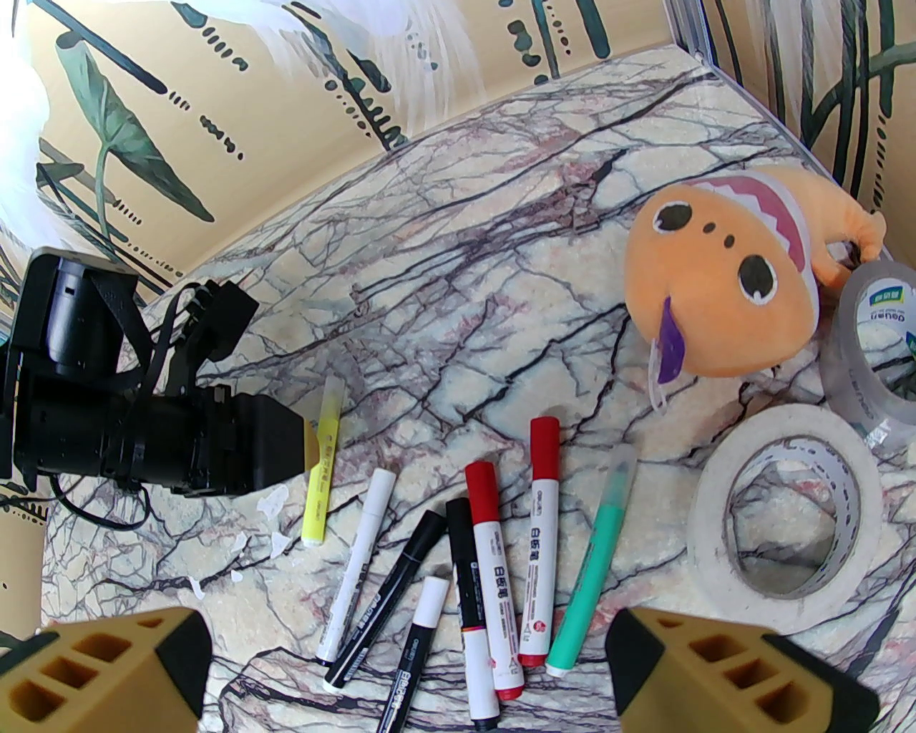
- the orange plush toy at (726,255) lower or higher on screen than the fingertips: higher
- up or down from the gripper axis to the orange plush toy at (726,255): up
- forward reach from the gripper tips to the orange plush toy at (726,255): 13 centimetres
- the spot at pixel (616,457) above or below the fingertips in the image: above
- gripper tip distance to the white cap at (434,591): 19 centimetres
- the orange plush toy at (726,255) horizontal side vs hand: right
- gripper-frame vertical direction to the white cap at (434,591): down
